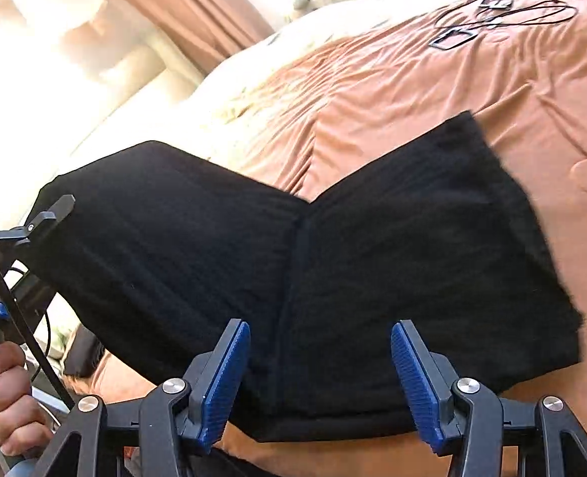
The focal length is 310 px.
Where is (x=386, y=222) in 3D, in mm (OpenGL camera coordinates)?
(83, 15, -275)

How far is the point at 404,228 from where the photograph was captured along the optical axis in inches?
10.20

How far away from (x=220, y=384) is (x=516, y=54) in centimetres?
53.0

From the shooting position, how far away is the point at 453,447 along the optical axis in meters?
0.057

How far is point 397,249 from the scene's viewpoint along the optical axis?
0.256m

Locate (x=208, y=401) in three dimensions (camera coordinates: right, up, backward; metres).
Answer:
(-0.022, -0.040, -0.071)

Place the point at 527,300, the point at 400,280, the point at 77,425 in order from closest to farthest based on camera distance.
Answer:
1. the point at 77,425
2. the point at 527,300
3. the point at 400,280

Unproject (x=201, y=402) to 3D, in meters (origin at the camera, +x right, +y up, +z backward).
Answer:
(-0.024, -0.040, -0.069)

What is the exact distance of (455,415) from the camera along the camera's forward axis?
2.48 inches

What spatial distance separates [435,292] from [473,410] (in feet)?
0.549

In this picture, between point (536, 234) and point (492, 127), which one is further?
point (492, 127)

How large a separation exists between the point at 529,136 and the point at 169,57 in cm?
171.2

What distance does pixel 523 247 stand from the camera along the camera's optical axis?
0.189 m

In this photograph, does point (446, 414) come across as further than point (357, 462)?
No

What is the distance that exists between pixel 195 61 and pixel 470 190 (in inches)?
67.39

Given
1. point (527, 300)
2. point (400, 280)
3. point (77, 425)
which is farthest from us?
point (400, 280)

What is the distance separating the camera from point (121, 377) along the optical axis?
0.437 m

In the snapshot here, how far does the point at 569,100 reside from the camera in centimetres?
23.4

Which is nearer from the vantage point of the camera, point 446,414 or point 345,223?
point 446,414

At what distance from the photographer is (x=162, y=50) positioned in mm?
1399

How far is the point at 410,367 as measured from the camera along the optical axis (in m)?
0.087

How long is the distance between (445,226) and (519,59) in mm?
330

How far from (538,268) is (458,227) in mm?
74
